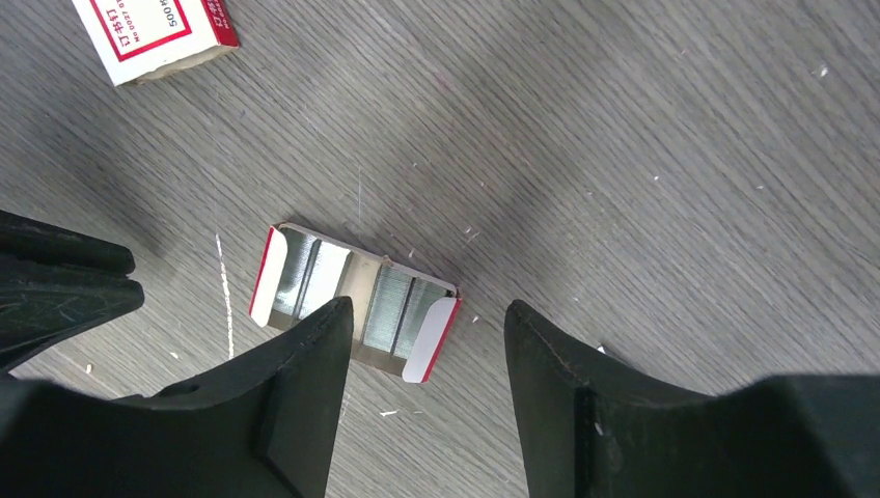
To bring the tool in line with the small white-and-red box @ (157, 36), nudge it left.
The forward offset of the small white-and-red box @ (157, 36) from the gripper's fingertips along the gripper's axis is 54 mm.
